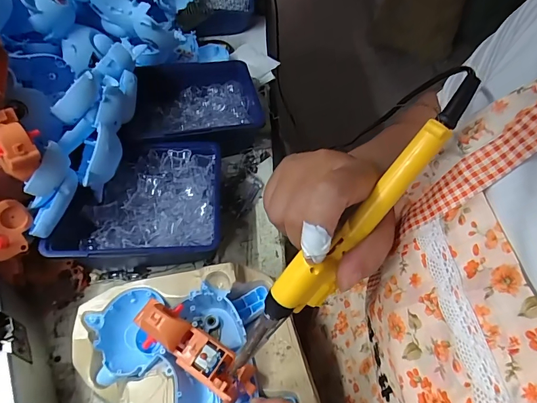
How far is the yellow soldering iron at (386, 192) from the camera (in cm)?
23.5
